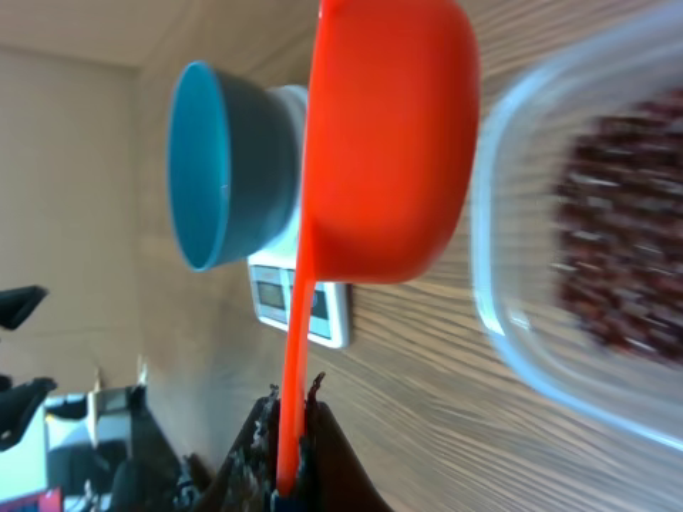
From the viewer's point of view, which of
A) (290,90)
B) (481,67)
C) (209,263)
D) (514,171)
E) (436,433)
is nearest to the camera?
(514,171)

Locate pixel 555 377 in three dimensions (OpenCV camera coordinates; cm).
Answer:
(7.9, 4.5, 17.7)

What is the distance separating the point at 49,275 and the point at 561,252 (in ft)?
3.57

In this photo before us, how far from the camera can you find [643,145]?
0.16m

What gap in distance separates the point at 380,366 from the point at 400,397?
2.8cm

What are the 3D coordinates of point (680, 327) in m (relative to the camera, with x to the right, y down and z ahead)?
(0.110, 0.023, 0.159)

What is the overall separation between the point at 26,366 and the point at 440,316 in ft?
3.44

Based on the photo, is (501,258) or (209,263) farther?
(209,263)

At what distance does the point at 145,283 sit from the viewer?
104.3 cm

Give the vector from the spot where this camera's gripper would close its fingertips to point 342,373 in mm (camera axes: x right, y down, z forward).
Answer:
(8, 64, 295)

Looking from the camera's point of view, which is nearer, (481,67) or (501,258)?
(501,258)

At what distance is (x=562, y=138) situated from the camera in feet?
0.57

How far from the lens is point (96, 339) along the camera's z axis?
1.06 metres

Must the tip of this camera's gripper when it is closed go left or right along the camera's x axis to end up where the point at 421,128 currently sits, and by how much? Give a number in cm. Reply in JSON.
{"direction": "right", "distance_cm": 2.3}

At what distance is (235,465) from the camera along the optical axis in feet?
0.21

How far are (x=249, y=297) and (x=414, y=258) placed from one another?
0.47 metres

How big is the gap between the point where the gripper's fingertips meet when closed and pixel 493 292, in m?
0.10

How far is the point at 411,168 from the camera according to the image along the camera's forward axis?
9.0 centimetres

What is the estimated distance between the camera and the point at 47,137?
0.95 m

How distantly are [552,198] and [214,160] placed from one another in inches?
13.43

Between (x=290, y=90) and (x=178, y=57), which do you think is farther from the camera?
(x=178, y=57)

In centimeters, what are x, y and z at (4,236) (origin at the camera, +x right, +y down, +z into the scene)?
(-71.8, -4.1, 92.4)

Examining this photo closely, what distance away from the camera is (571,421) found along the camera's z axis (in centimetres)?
23.0

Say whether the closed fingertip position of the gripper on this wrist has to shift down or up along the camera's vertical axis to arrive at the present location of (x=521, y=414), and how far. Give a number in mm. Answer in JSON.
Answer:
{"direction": "down", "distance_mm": 49}

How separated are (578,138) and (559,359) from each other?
3.21 inches

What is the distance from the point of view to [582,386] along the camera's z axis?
0.18 m

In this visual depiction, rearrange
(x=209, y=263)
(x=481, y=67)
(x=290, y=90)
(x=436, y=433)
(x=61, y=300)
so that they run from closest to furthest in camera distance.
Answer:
(x=481, y=67)
(x=436, y=433)
(x=209, y=263)
(x=290, y=90)
(x=61, y=300)
